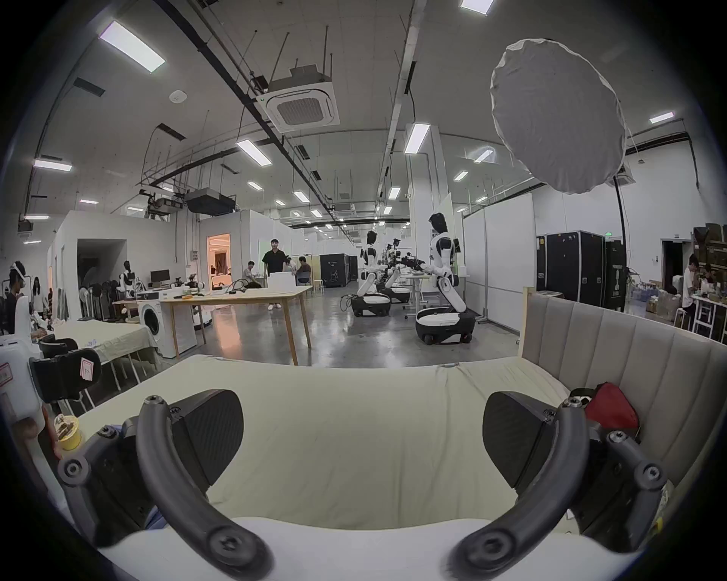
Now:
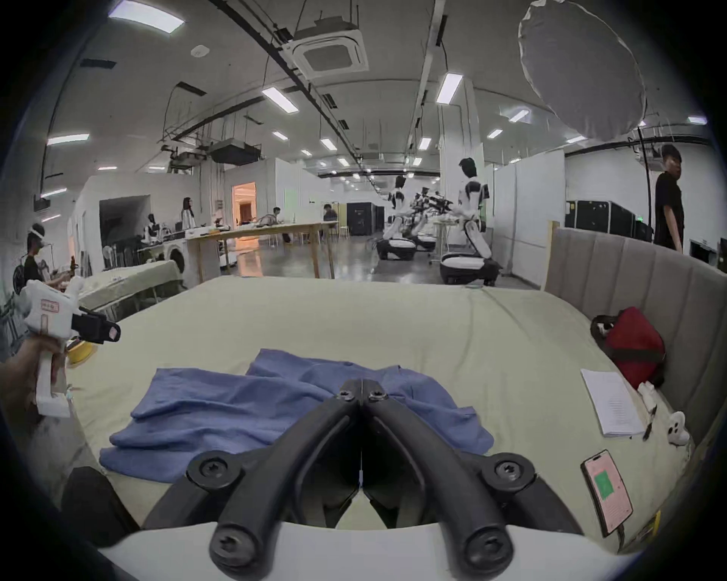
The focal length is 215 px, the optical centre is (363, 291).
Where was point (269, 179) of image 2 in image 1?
[243, 230]
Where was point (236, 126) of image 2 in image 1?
[212, 174]
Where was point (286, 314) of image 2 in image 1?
[266, 419]
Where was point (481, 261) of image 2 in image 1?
[456, 316]
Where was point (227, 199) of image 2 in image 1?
[202, 249]
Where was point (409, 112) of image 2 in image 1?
[379, 162]
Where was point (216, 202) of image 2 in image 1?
[191, 252]
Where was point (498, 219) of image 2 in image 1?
[469, 267]
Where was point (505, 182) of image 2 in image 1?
[474, 229]
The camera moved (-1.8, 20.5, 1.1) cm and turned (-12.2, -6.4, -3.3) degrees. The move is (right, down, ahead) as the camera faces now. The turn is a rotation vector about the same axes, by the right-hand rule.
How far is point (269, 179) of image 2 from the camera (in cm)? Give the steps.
In image 1: (243, 230)
Lens distortion: too large to triangulate
Depth ≈ 603.0 cm
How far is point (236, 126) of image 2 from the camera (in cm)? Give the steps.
In image 1: (212, 174)
Lens distortion: too large to triangulate
Depth ≈ 542.5 cm
